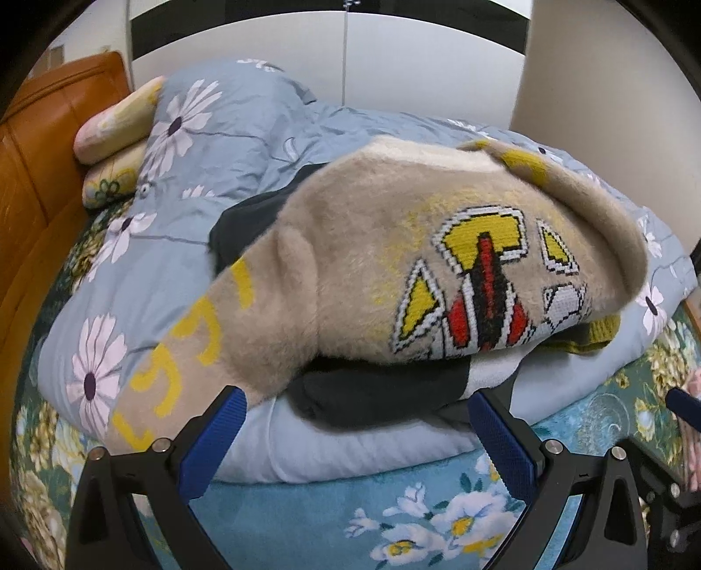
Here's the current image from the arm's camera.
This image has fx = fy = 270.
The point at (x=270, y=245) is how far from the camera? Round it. 9 inches, roughly.
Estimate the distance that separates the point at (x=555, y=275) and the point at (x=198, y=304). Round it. They're about 13 inches apart.
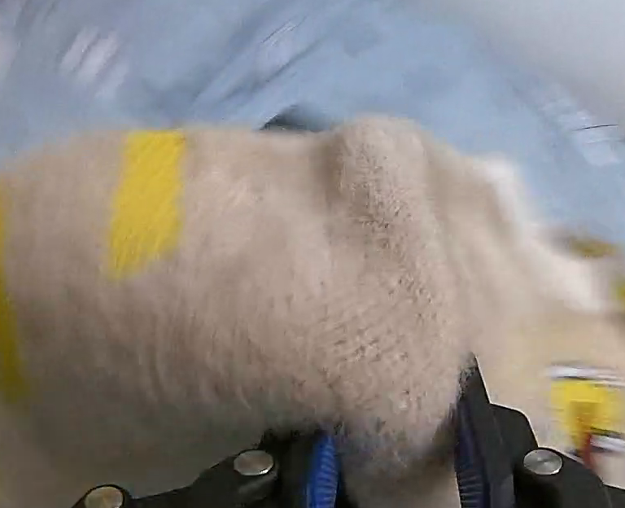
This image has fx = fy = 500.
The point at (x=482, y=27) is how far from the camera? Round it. 47 inches, roughly.
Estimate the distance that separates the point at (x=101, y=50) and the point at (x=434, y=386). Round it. They're about 16 inches apart.
